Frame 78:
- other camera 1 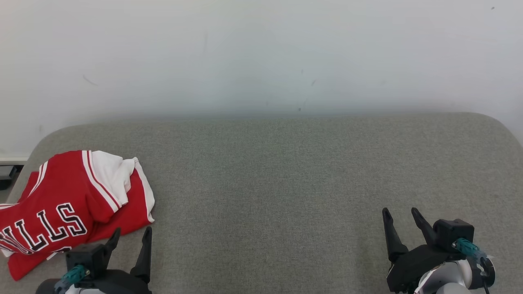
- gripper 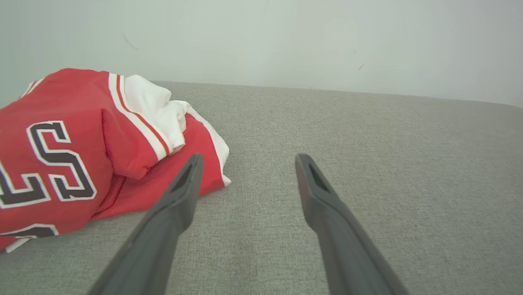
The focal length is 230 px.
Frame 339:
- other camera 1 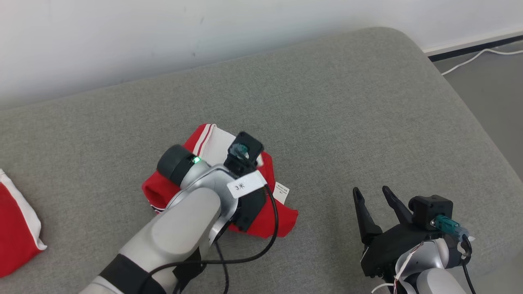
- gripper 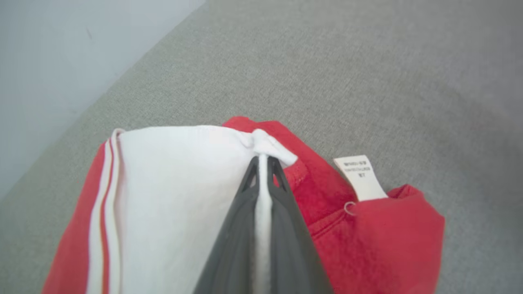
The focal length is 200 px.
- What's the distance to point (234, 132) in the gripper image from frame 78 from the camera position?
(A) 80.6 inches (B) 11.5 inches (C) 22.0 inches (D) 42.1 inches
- (B)
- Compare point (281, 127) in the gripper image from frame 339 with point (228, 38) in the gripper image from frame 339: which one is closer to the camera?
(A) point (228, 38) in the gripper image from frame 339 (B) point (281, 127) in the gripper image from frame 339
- (B)
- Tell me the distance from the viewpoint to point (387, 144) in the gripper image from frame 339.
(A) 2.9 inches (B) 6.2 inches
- (B)
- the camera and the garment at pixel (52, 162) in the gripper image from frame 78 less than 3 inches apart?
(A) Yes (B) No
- (B)
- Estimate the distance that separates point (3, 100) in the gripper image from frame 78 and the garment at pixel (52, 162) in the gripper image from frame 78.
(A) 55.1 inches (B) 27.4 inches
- (B)
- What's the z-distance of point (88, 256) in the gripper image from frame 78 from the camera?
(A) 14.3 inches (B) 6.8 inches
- (B)
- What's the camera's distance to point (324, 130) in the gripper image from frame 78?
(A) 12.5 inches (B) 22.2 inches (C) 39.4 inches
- (A)
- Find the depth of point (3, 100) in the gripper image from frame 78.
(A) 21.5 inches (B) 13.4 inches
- (A)
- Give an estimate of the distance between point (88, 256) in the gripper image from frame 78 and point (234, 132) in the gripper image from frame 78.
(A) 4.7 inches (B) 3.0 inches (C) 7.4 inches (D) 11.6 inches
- (C)
